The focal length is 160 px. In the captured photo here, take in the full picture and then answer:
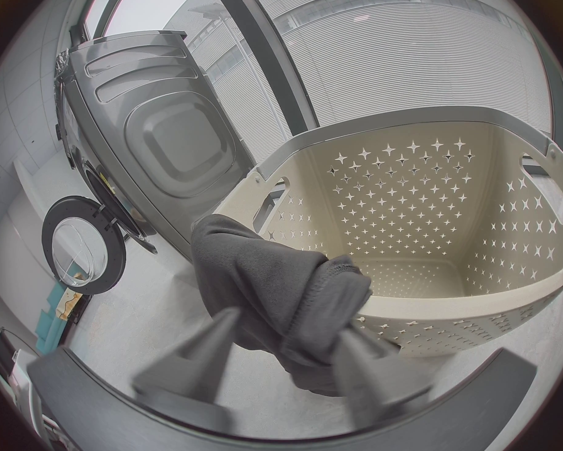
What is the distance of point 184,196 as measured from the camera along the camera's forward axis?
1.054 feet

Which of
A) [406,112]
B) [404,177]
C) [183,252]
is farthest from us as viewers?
[183,252]

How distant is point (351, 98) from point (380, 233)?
52.8cm

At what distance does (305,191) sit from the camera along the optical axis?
0.282 metres

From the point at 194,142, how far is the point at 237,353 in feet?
1.853

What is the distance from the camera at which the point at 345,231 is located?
14.10 inches

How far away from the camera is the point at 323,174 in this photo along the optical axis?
0.280 metres

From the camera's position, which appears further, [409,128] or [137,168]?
[137,168]

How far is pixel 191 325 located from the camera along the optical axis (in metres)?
0.478

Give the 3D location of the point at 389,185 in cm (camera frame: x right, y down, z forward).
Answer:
(19.4, -7.1, 24.7)

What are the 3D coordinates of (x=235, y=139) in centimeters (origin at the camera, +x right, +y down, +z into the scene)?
(-14.7, -27.7, 46.1)

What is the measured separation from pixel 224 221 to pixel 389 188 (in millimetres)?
280

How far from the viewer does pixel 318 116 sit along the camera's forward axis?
576mm

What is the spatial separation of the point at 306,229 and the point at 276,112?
58.6 centimetres

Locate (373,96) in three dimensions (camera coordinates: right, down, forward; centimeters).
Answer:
(34.8, -48.0, 44.2)

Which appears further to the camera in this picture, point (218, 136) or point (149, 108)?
point (218, 136)

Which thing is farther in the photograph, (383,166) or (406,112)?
(383,166)

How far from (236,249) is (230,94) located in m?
0.825

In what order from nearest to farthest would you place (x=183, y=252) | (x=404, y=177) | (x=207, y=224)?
(x=207, y=224) → (x=404, y=177) → (x=183, y=252)

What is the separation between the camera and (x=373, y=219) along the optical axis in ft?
1.018

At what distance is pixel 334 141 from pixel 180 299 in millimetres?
809

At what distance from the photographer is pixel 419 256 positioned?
30.9 cm

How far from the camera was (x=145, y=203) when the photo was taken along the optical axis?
248mm
